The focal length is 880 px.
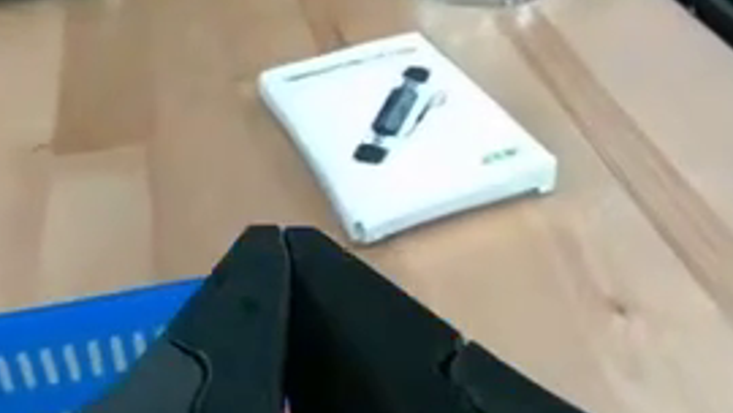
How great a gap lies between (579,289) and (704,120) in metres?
0.125

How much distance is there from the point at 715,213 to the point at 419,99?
12.5cm

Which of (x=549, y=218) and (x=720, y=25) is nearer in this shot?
(x=549, y=218)

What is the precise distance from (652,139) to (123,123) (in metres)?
0.242

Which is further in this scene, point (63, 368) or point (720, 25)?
point (720, 25)

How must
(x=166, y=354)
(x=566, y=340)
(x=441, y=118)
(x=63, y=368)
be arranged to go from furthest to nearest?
(x=441, y=118), (x=566, y=340), (x=63, y=368), (x=166, y=354)

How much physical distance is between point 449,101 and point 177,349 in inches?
13.58

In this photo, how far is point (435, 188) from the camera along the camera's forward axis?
0.364 metres

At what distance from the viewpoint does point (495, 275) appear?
34.6 cm

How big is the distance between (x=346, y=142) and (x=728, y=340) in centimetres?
15.8

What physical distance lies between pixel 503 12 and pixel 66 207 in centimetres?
26.3

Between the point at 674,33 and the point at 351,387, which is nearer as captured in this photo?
the point at 351,387

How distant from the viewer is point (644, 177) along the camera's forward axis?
15.32 inches

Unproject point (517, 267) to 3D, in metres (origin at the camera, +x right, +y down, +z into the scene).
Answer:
(0.053, 0.022, 0.349)

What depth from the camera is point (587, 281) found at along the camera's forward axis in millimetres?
344

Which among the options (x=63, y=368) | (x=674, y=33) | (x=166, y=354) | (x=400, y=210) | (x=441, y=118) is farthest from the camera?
(x=674, y=33)

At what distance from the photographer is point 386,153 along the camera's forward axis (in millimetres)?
380

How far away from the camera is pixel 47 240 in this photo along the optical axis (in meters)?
0.361

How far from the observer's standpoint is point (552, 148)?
405 mm

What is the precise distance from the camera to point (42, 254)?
35.5cm

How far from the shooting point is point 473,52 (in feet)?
1.536

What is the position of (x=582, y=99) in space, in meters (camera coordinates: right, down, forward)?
(0.097, -0.051, 0.434)

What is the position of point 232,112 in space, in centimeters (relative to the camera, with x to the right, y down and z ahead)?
(-6.7, -4.6, 43.2)
